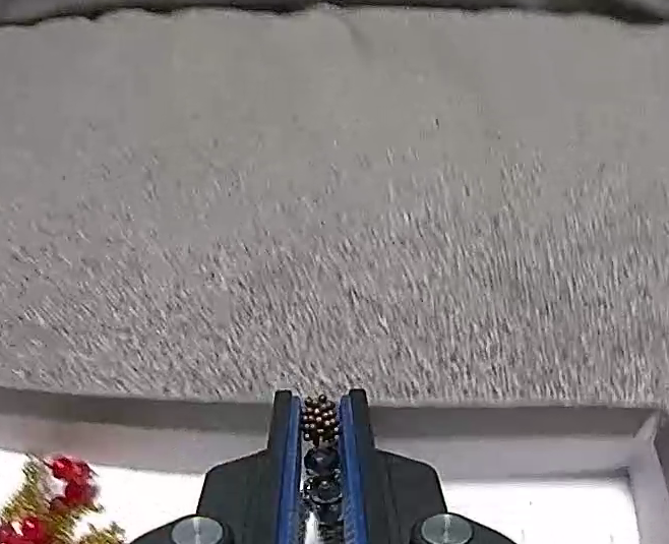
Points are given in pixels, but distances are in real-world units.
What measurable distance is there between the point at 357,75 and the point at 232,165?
132 mm

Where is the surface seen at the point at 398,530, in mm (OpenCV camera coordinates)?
(9, 36, 82)

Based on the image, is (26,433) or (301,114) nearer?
(26,433)

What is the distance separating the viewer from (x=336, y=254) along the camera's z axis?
0.275 metres

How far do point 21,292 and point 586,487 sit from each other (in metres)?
0.260

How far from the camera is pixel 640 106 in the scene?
354mm

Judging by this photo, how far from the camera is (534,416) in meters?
0.157

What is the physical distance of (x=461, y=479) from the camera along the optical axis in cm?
17.3

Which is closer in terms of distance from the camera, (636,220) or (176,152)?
(636,220)

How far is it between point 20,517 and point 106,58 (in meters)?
0.450

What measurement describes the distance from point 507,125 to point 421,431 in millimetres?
237

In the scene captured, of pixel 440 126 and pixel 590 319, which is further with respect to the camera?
pixel 440 126

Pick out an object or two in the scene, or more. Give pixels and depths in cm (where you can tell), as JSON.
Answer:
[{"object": "grey blanket", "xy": [424, 205], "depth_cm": 29.5}, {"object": "tray", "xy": [658, 439], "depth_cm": 14.8}, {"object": "dark blue beaded bracelet", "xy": [322, 464]}]

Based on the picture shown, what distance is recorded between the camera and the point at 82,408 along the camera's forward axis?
18.1 cm

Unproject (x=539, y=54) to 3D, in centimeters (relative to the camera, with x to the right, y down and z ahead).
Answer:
(15.2, -16.0, 42.6)

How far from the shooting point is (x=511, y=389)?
0.686ft

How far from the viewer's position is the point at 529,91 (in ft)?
1.254

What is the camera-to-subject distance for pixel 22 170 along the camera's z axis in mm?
378
